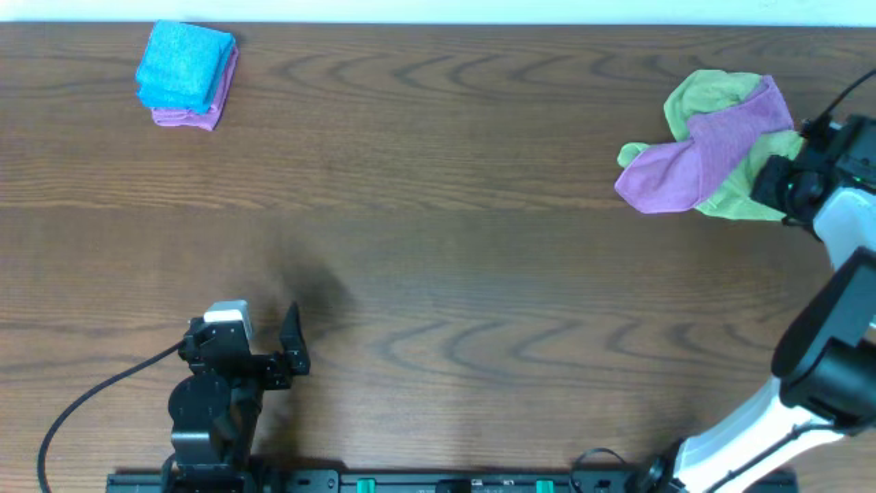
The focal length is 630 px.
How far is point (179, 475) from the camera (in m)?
0.619
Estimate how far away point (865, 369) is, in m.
0.485
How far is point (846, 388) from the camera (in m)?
0.487
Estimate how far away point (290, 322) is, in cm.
73.4
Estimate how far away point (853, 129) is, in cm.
72.0
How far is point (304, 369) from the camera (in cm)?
74.1
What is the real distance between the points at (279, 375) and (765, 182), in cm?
67.0
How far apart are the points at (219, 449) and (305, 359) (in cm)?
16.1
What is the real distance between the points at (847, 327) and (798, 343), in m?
0.041
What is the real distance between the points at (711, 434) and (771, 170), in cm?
38.0
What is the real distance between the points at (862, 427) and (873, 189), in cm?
28.0
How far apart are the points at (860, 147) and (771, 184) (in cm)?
14.1
